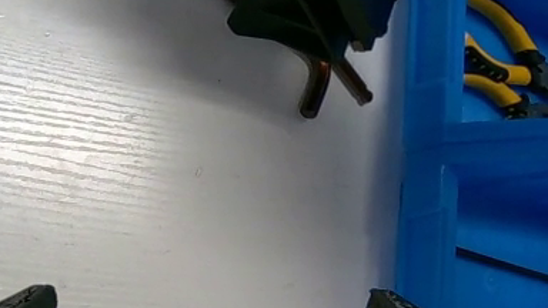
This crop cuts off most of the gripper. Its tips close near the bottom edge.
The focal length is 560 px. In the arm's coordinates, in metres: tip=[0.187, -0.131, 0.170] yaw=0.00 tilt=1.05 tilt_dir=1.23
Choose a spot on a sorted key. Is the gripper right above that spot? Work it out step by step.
Sorted key: at (523, 271)
Spot straight below the gripper: (68, 289)
Gap right in the picture ≈ 0.351 m
Gap up in the picture ≈ 0.010 m
Picture right, in the arm's axes = (cos(yaw), sin(yaw)) = (cos(0.00), sin(0.00)) = (1.000, 0.000)
Picture up, in the arm's axes = (-sin(yaw), cos(yaw)) = (0.000, 1.000)
Move = gap right × picture right + gap up × picture up = 0.351 × (1.000, 0.000) + 0.010 × (0.000, 1.000) = (0.351, 0.010) m
New position = tip + move = (0.187, -0.131) + (0.351, 0.010) = (0.538, -0.121) m
Distance to move = √(0.351² + 0.010²) = 0.351 m
Lined up (within 0.02 m)? 0.351 ≥ 0.02, so no
